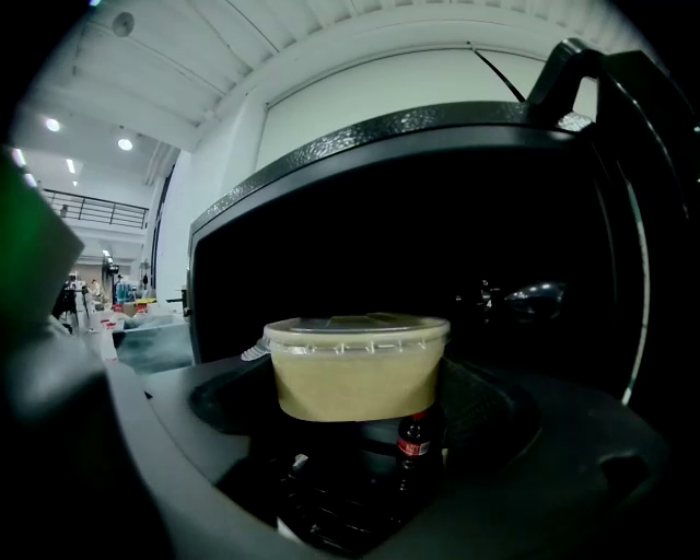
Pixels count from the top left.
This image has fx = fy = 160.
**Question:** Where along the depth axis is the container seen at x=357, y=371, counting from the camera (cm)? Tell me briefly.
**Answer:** About 6.5 cm from the camera.

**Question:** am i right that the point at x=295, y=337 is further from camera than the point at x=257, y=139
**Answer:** no

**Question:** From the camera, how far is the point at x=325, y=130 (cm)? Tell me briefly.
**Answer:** Roughly 78.0 cm from the viewpoint.

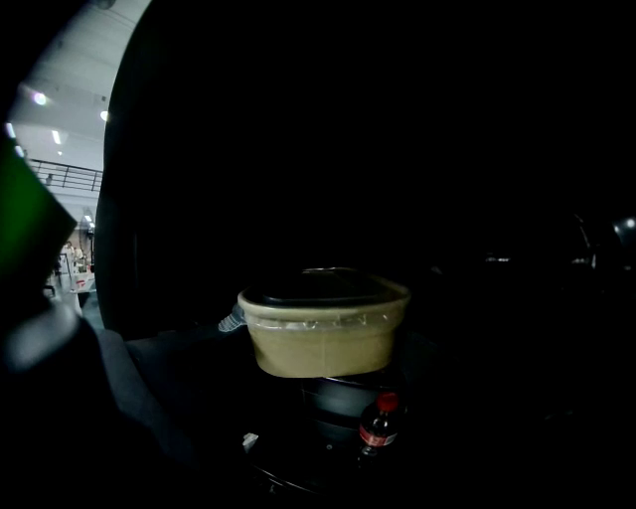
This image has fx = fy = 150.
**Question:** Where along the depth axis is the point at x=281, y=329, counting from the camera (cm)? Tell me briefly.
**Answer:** About 6.4 cm from the camera.

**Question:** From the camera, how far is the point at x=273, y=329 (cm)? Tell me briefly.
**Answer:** Roughly 6.4 cm from the viewpoint.

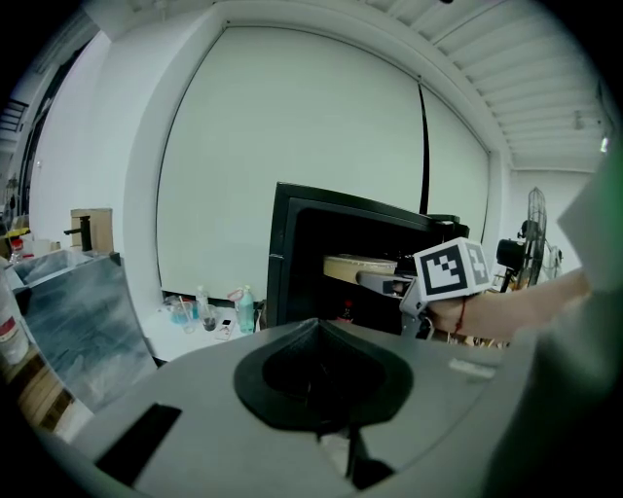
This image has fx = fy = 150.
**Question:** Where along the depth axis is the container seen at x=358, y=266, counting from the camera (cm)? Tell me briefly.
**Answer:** About 27.9 cm from the camera.

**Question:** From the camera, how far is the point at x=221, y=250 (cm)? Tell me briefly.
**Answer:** Roughly 70.2 cm from the viewpoint.

